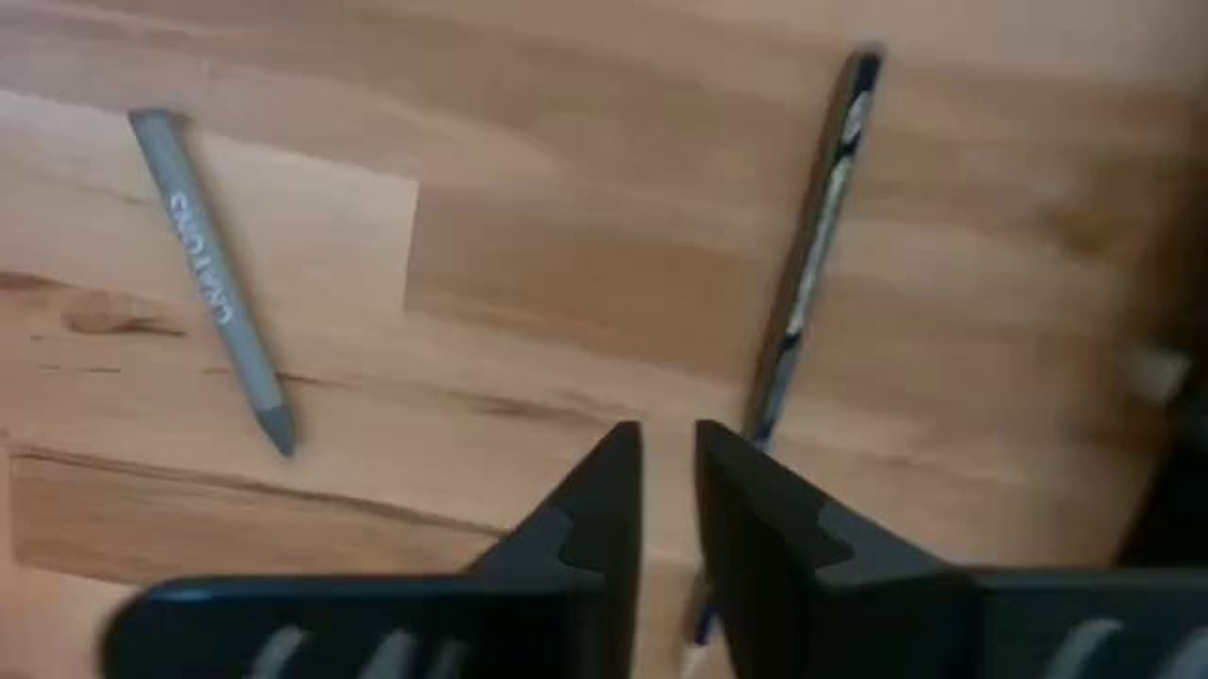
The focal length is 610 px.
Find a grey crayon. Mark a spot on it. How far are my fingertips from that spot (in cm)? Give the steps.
Where the fingertips would meet: pixel (675, 444), depth ≈ 10.9 cm
Grey crayon: pixel (214, 274), depth ≈ 15.7 cm
Forward = object depth - fingertip depth = 15.7 - 10.9 = 4.8 cm
Right of the fingertips ≈ -11.5 cm
Down from the fingertips ≈ -3.5 cm
Straight-line distance = sqrt(forward^2 + right^2 + down^2) = sqrt(4.8^2 + (-11.5)^2 + (-3.5)^2) = 12.9 cm
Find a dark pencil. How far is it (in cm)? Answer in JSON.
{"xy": [812, 246], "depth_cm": 15.0}
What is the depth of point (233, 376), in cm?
16.9
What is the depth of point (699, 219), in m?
0.151
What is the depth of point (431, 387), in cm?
16.6
